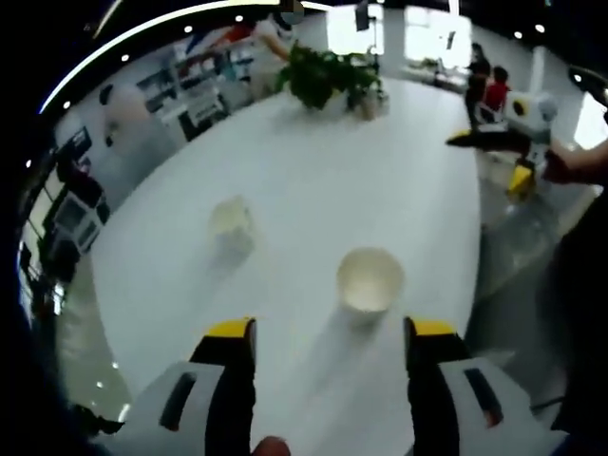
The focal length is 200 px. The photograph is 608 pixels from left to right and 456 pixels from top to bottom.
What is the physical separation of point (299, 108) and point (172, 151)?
669 mm

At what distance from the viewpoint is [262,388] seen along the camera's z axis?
0.21 meters

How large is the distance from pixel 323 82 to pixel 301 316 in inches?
27.25

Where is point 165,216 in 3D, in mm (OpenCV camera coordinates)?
(-464, -51, 451)

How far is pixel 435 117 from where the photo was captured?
729 millimetres

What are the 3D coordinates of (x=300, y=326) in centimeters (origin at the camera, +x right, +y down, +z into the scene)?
(-3.6, 13.4, 26.9)

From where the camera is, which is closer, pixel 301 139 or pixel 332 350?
pixel 332 350

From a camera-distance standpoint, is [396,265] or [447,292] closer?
[396,265]

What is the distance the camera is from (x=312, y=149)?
0.56 m

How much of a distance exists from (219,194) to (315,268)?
1.115 ft

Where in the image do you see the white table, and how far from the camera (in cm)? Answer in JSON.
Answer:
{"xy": [313, 190], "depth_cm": 44.2}

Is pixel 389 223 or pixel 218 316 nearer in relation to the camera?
pixel 218 316

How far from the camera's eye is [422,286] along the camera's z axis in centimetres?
28.8

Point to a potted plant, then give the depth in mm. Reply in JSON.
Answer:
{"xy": [328, 76], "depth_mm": 524}

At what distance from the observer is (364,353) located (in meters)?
0.24

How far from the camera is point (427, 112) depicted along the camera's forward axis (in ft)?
2.52

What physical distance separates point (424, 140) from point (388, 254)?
564 millimetres

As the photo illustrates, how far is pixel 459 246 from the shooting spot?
1.063 ft

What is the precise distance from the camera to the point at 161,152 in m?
0.68
